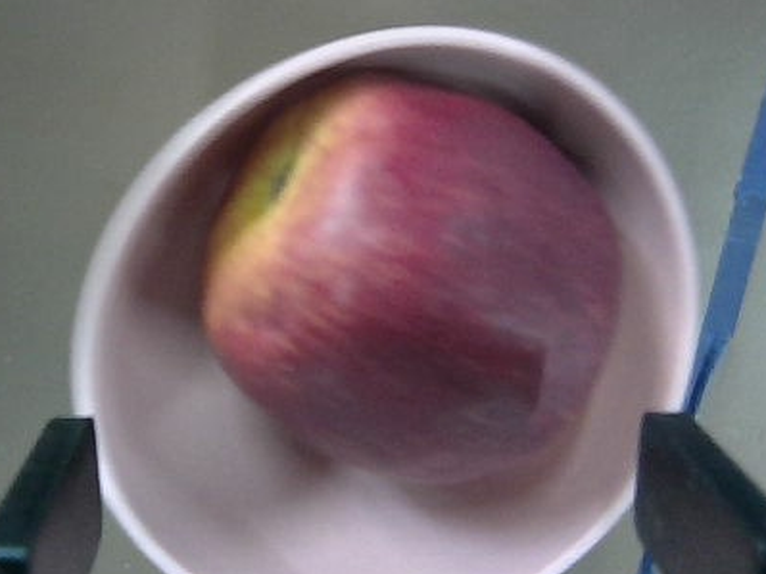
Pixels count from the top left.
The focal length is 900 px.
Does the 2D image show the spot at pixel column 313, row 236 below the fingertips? no
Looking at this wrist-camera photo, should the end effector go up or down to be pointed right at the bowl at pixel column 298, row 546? down
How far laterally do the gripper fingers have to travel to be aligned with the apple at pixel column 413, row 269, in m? 0.008 to the right
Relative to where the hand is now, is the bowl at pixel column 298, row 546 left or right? left
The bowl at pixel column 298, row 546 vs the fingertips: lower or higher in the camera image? lower
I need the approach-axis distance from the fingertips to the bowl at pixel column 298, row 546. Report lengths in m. 0.030
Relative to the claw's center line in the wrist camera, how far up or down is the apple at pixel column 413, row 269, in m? 0.031 up
